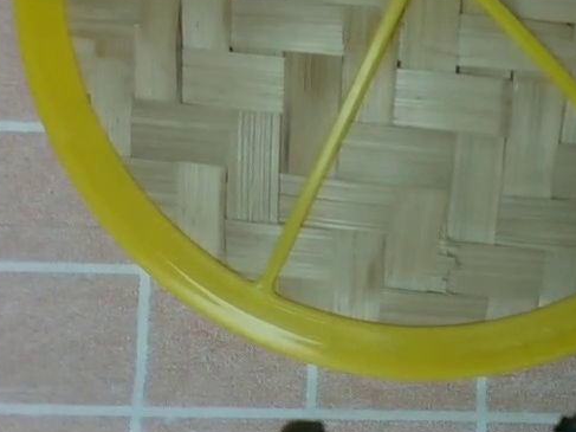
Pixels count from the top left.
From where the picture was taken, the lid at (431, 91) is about 26.7 cm away.
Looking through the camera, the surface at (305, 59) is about 27.2 cm away.
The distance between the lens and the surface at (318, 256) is 27.5 cm.
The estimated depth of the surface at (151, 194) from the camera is 28.4 cm.
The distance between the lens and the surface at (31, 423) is 30.2 cm.
